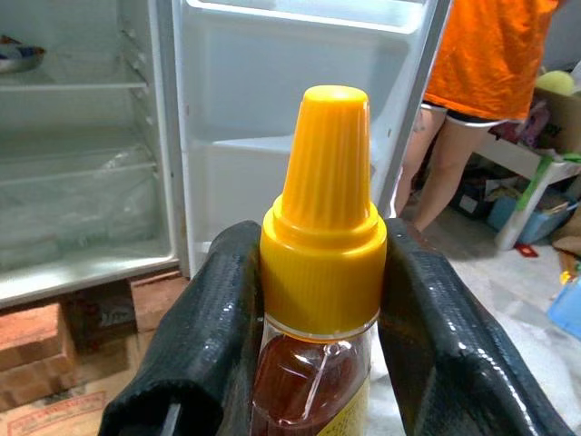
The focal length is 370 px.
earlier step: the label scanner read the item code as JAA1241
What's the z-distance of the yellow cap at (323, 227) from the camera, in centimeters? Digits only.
7.3

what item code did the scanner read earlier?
JAA1241

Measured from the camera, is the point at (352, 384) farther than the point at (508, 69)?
no

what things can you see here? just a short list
bottle, open fridge, black gripper fingers, person, bricks, table

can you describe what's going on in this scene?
a black gripper is holding a bottle of dark liquid in front of an open, mostly empty fridge. someone in an orange top and shorts stands behind the fridge door, near a cluttered table. there are some bricks under the fridge on the left.

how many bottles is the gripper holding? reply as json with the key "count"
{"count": 1}

